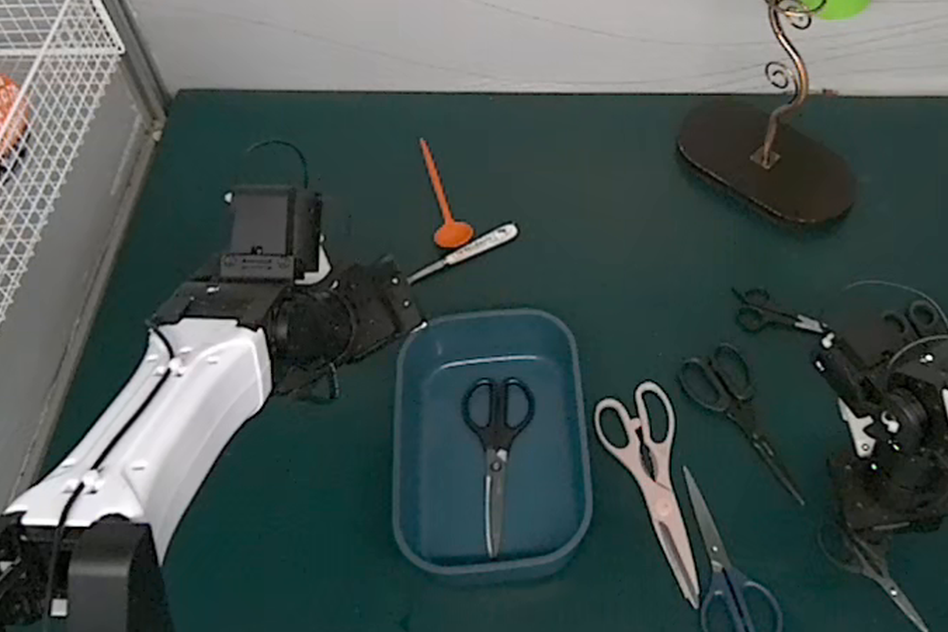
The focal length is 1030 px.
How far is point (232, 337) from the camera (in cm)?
59.9
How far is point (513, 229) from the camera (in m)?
1.11
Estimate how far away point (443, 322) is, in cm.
95.8
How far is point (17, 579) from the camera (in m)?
0.47
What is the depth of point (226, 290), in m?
0.65
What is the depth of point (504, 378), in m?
0.98
